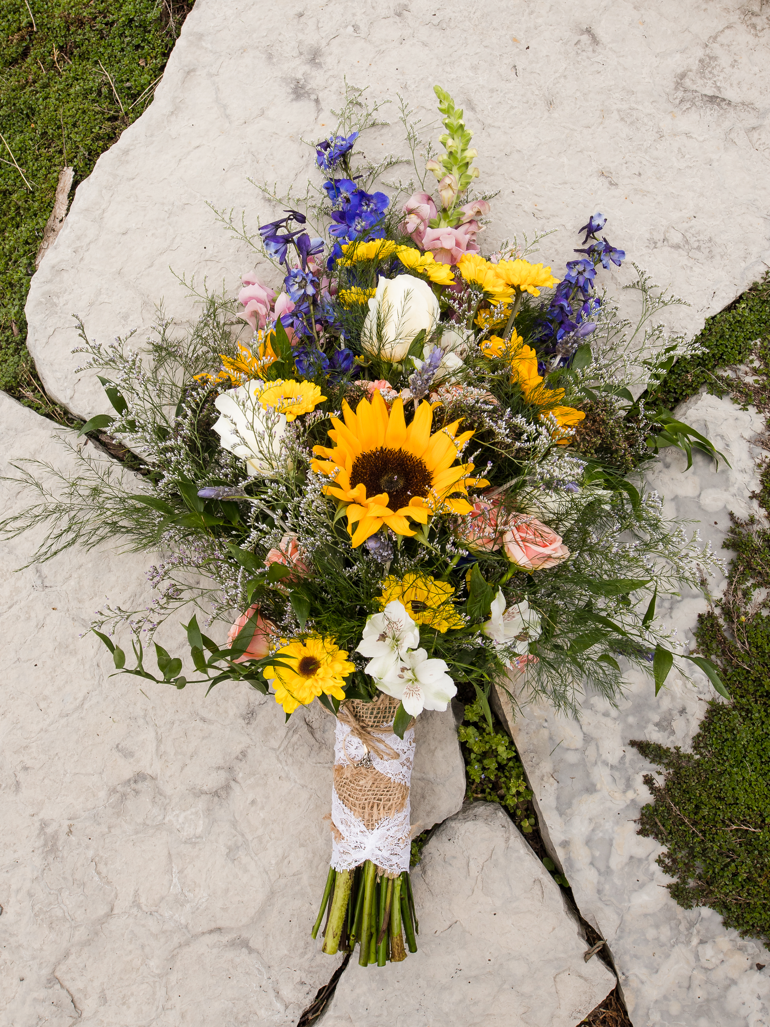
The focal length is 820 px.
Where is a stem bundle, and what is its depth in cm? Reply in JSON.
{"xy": [368, 915], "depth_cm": 59.1}
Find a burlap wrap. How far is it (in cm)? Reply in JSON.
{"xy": [371, 787], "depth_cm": 58.6}
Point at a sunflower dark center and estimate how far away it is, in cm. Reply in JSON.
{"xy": [391, 474], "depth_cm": 45.6}
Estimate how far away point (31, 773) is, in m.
0.641
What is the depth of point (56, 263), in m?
0.660
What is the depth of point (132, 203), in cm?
66.5
